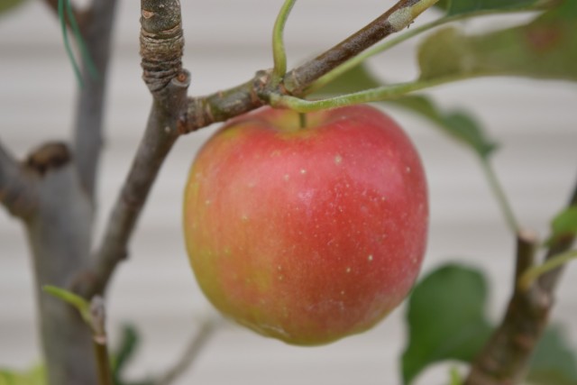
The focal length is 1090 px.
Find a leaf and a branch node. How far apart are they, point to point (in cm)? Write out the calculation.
Leaf: at (417, 105), depth ≈ 41.9 cm
Branch node: at (49, 157), depth ≈ 38.2 cm
Offset across the image ≈ 13.5 cm
Depth offset = 41.9 − 38.2 = 3.7 cm
Total distance = √(offset across the image² + depth offset²) = √(13.5² + 3.7²) = 14.0 cm
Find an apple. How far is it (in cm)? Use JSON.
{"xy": [306, 221], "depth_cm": 30.4}
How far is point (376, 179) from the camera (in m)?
0.309
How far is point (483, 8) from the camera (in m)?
0.342
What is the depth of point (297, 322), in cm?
31.6
